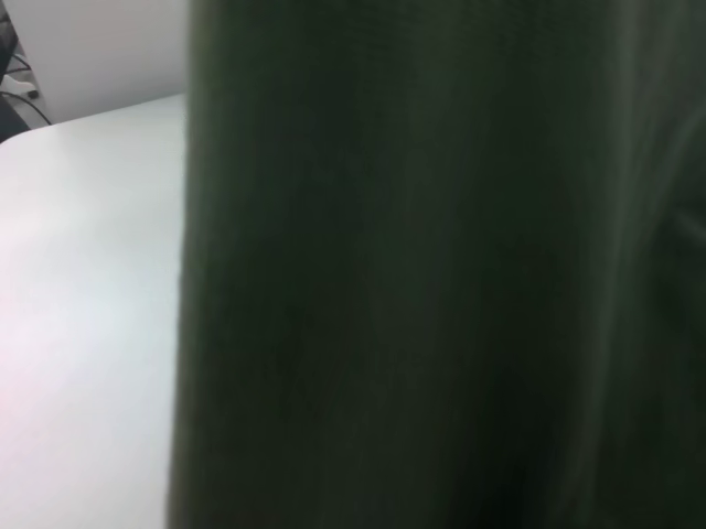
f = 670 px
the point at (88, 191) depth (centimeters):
48.2
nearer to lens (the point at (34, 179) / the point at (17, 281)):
point at (17, 281)
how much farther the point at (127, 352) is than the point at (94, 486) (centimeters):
6.6
